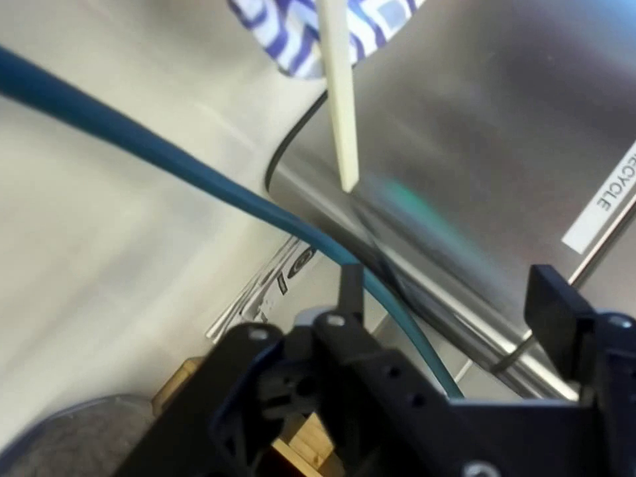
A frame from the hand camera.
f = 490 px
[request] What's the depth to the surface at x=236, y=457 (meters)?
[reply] 0.093 meters
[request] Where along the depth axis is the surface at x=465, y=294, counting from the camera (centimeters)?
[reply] 24.6 centimeters
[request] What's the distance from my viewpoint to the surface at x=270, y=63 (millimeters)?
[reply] 208 millimeters
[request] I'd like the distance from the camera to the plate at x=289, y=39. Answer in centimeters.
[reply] 13.3 centimeters
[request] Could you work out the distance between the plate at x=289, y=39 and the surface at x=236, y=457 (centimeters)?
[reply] 10.4 centimeters
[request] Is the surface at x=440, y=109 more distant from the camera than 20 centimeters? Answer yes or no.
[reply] yes
